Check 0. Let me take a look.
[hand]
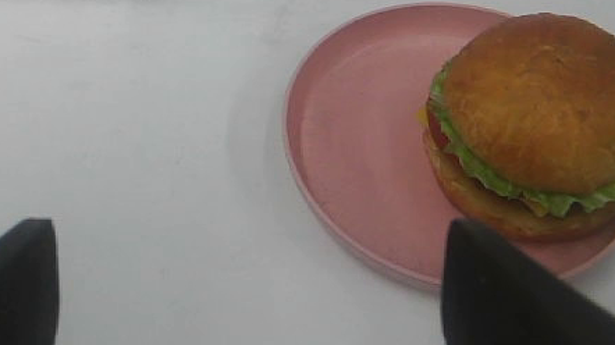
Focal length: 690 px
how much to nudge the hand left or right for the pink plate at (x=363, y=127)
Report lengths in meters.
right by 0.077

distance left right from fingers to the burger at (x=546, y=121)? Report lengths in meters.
right by 0.142

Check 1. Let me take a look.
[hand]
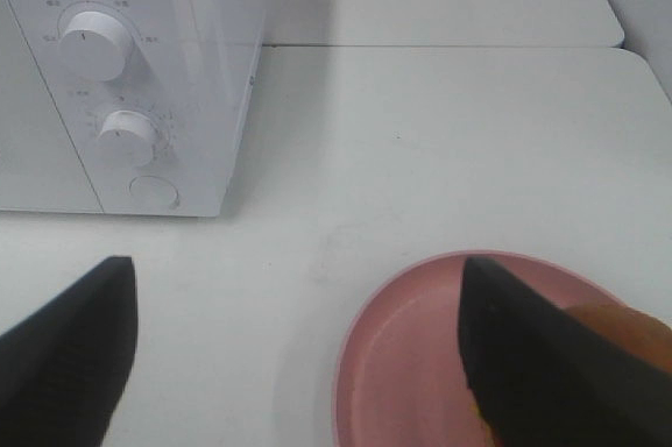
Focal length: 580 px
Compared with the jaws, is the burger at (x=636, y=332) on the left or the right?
right

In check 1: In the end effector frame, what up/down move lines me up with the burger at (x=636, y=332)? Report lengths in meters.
down by 0.112

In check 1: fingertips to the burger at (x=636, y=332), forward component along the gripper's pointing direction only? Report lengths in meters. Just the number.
0.127

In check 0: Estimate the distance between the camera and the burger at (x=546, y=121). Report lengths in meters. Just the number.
0.329

